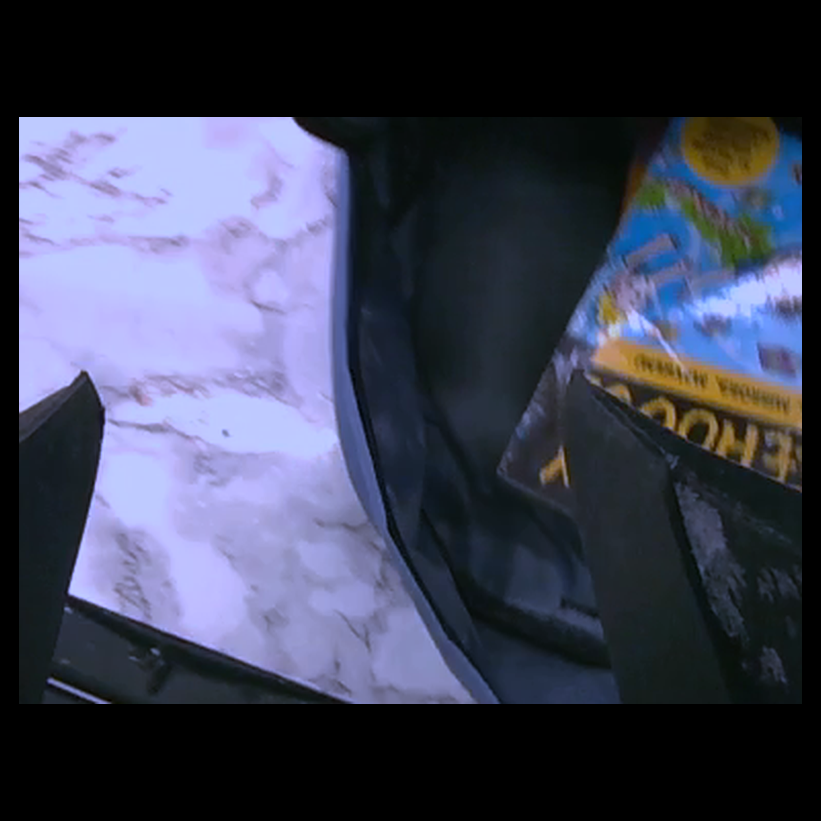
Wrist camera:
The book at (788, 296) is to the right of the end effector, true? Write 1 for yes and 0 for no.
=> 1
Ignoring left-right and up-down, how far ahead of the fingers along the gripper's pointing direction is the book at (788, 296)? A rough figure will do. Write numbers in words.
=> Nine centimetres.
